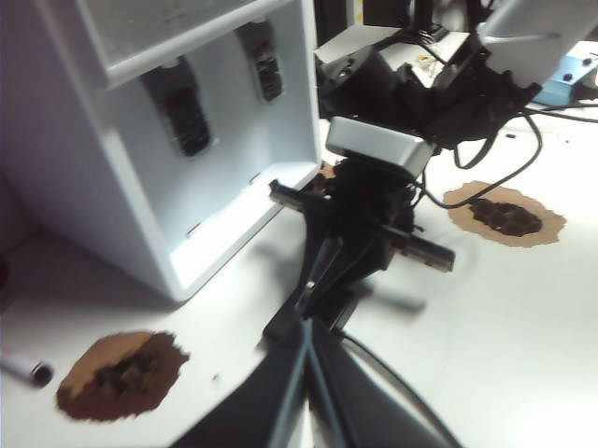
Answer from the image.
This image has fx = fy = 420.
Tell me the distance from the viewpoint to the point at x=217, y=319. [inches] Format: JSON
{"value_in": 15.4}
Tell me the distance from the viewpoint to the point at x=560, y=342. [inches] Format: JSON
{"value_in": 13.1}
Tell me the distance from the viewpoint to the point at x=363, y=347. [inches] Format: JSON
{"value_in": 13.5}
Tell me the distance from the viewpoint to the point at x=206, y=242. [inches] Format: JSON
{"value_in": 17.3}
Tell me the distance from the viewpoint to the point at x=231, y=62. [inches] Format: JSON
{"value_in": 14.9}
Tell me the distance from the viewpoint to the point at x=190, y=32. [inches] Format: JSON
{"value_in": 11.7}
